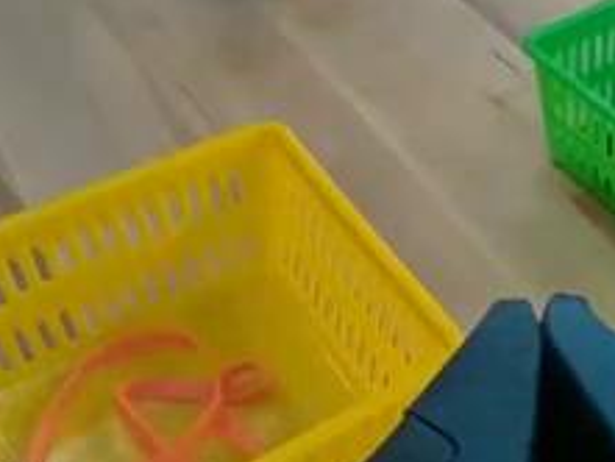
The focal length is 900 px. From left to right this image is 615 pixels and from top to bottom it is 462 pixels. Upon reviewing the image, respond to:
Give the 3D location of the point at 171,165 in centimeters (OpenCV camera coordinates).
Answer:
(-4.1, -2.1, 29.0)

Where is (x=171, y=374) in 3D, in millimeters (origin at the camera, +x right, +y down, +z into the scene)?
(-41, 45, 301)

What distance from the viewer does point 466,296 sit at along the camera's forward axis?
1.041ft

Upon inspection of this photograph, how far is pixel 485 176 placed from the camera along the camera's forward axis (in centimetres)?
35.6

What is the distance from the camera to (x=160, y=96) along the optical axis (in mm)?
404

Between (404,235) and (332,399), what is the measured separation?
0.076 metres

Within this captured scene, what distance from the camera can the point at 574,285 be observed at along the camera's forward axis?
0.316 metres

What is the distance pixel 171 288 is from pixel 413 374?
0.108 metres

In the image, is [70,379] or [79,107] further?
[79,107]

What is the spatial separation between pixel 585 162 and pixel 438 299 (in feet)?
0.262

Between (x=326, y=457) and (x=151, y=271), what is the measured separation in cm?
10.2

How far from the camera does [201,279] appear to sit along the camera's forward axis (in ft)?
1.041

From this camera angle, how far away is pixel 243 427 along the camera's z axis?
0.939ft

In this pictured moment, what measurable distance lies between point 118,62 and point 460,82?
0.154m

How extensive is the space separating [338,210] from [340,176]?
0.094 metres

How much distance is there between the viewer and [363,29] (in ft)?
1.409

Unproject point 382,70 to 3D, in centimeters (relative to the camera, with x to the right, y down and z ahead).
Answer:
(3.5, -7.2, 40.7)

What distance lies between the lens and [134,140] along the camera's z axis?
1.264 ft

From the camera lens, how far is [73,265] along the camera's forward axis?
0.293 metres
